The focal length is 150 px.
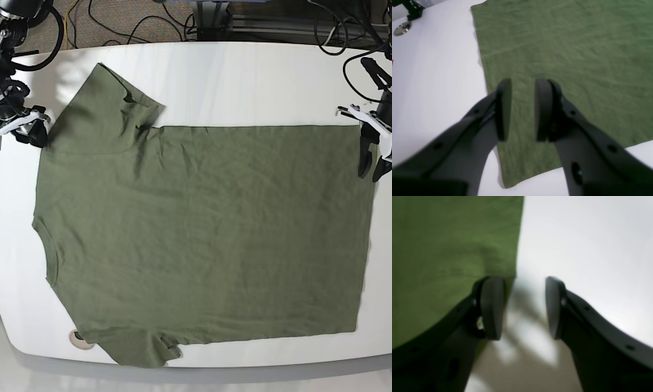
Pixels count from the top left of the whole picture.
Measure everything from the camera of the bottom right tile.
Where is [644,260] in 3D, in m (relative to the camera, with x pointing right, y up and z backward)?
(0.093, 0.026, -0.112)

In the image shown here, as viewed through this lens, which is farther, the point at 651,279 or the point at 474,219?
the point at 474,219

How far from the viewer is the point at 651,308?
0.358 feet

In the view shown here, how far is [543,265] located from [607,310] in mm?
64

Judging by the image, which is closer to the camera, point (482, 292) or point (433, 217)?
point (482, 292)

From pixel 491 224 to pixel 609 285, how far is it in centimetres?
12.6

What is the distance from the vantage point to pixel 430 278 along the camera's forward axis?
0.483ft

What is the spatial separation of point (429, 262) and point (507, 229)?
86mm

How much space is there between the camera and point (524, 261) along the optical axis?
142 millimetres

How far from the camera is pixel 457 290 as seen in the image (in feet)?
0.46

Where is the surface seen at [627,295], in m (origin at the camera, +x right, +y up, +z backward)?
(0.081, -0.002, -0.114)

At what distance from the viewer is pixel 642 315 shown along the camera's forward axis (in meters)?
0.11

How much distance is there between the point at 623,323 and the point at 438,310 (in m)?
0.16

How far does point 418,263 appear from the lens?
0.15 m

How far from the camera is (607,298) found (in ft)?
0.39

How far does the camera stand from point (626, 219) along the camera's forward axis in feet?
0.39

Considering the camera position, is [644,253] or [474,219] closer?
[644,253]
